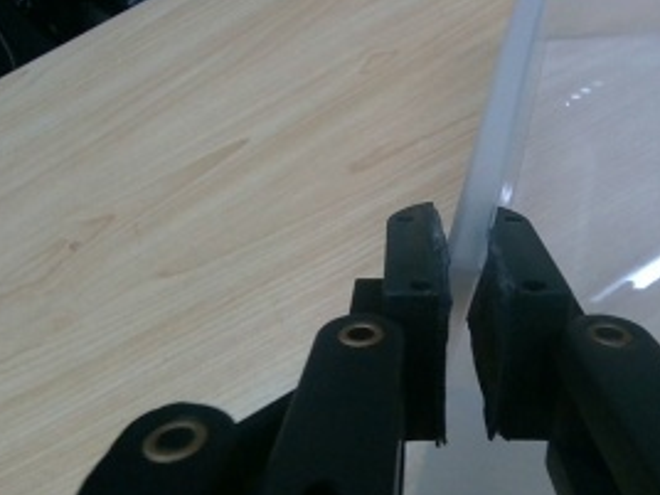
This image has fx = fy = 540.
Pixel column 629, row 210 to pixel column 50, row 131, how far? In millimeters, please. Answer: 318 mm
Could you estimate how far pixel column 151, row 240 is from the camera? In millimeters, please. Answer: 252 mm
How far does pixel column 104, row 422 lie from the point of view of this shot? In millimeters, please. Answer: 209 mm
